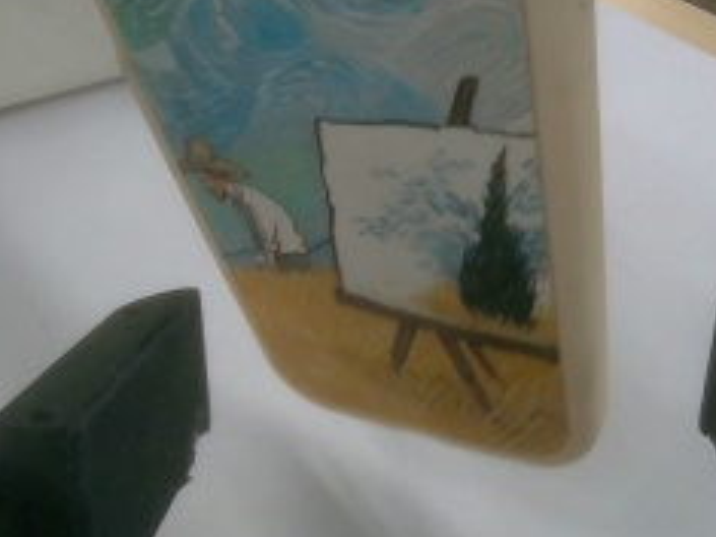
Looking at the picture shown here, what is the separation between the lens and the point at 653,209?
268 millimetres

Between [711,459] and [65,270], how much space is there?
22.1 centimetres

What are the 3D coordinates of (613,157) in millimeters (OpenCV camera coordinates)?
(115, -50, 293)

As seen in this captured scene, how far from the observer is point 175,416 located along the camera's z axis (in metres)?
0.091

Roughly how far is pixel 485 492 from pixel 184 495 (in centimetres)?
8.3

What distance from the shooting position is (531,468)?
7.42 inches

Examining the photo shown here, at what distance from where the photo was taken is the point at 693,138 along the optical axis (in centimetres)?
30.4

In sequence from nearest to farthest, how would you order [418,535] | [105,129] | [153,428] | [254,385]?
1. [153,428]
2. [418,535]
3. [254,385]
4. [105,129]

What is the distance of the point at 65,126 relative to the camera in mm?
294

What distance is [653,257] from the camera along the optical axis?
0.249 metres

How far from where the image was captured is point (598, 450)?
19.3 cm

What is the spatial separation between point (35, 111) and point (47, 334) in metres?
0.130

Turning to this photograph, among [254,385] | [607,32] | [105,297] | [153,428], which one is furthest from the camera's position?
[607,32]

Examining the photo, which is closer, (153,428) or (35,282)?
(153,428)

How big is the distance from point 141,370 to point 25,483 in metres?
0.018

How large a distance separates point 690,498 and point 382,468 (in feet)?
0.291

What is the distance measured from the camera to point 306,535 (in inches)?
6.87

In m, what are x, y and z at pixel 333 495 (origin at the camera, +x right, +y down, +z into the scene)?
(-0.007, 0.063, 0.183)

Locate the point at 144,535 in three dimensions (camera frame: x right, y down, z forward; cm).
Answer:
(-2.6, 3.2, 8.1)

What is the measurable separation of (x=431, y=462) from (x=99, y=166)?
0.182 m

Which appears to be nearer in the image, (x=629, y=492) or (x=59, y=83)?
(x=629, y=492)

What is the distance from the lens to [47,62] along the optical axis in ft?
0.959

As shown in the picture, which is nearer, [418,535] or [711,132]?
[418,535]
